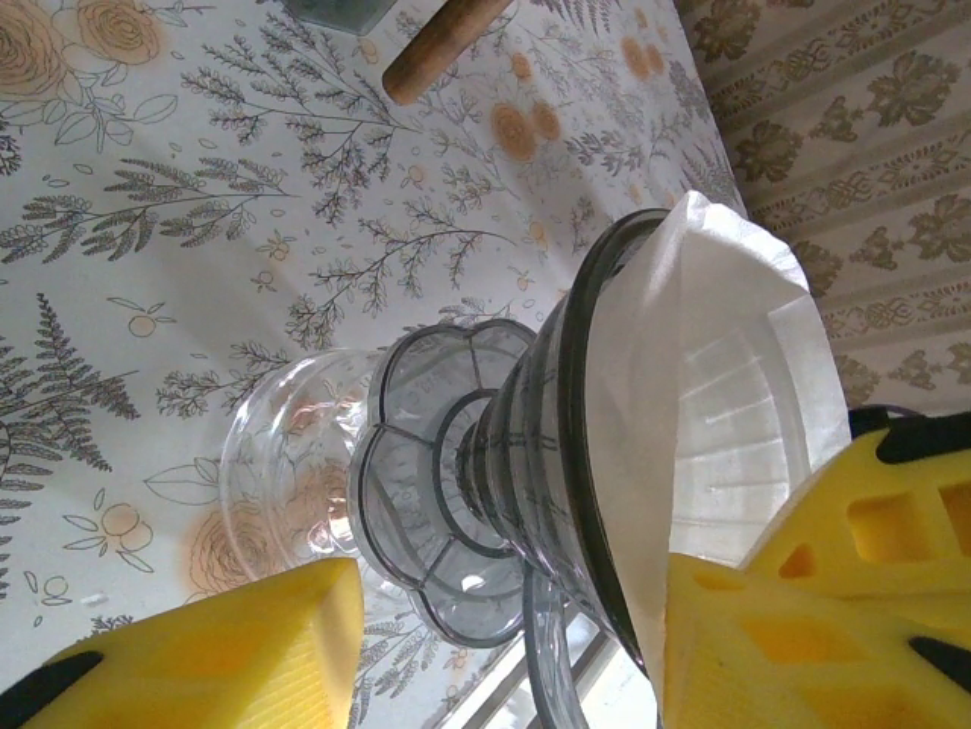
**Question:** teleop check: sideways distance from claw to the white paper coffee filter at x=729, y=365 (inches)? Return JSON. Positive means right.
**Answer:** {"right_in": 2.5}

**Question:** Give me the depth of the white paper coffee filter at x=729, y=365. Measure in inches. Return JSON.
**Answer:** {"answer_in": 6.3}

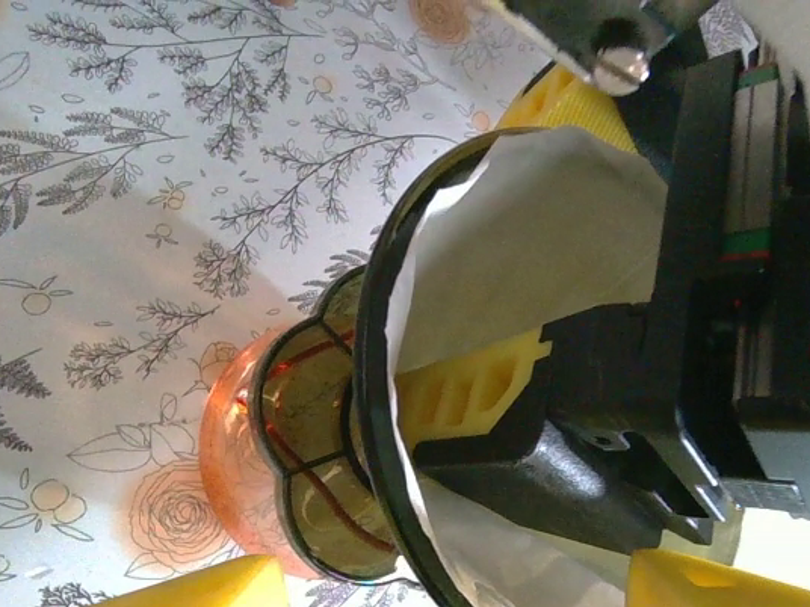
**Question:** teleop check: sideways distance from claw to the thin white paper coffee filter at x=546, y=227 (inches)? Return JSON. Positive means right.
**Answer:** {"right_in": 0.7}

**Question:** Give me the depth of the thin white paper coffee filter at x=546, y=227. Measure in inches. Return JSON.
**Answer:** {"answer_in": 4.7}

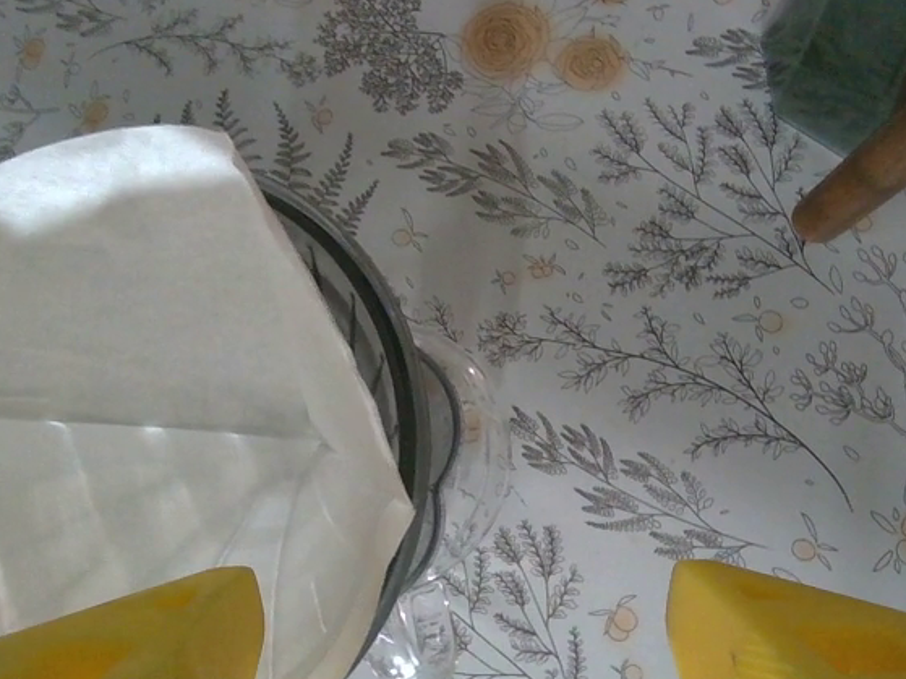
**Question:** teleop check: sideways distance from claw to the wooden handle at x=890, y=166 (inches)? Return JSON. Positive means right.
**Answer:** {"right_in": 5.1}

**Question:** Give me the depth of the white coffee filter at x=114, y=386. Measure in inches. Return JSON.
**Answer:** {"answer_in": 5.1}

